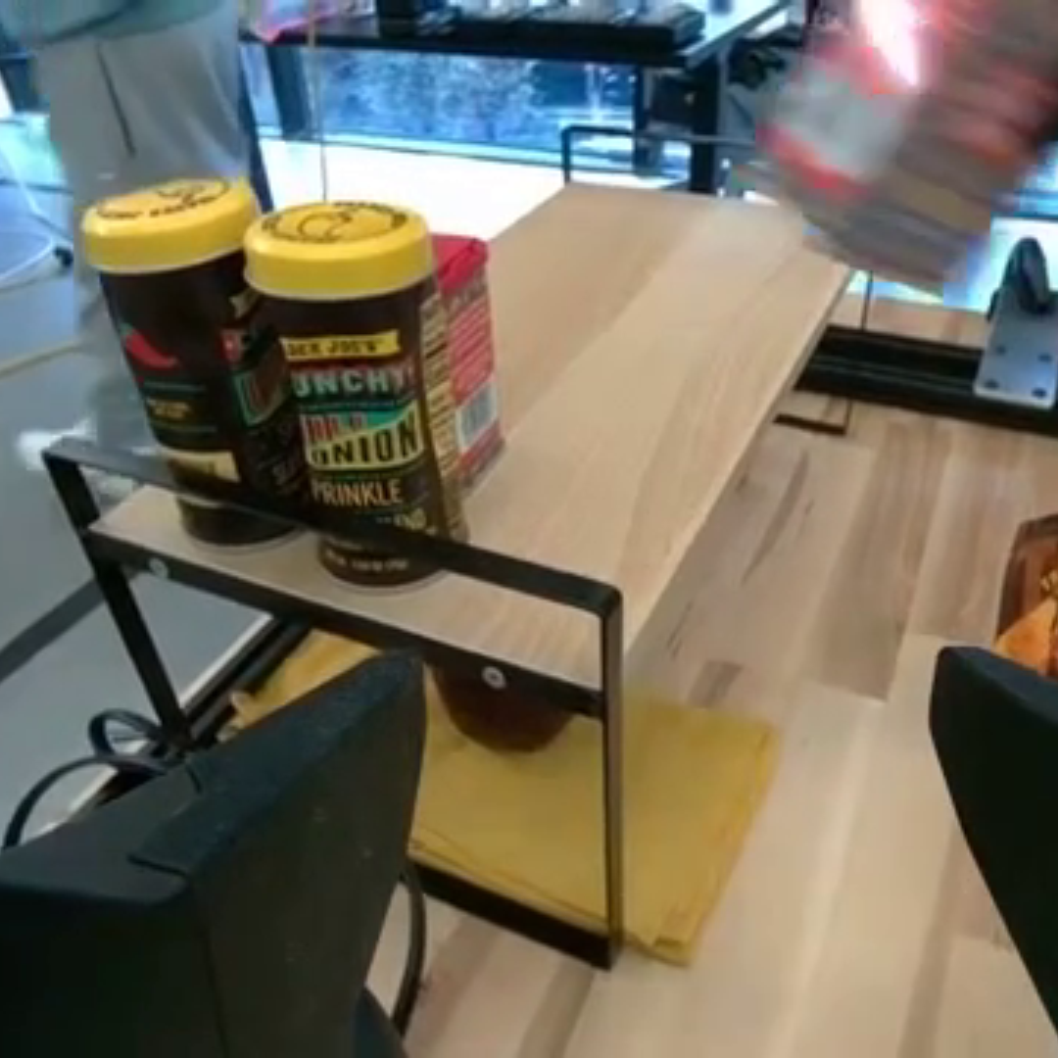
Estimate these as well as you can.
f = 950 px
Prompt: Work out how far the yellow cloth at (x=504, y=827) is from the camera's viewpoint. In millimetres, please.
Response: 394 millimetres.

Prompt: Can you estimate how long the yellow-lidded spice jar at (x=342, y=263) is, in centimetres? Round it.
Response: 9 centimetres.

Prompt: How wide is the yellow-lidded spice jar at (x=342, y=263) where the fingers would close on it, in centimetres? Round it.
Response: 4 centimetres.

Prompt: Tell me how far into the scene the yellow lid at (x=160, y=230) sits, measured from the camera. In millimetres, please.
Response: 253 millimetres.

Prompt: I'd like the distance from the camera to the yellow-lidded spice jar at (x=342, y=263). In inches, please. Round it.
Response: 9 inches.

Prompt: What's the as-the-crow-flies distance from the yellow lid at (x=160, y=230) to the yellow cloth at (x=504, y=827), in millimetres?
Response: 259 millimetres.

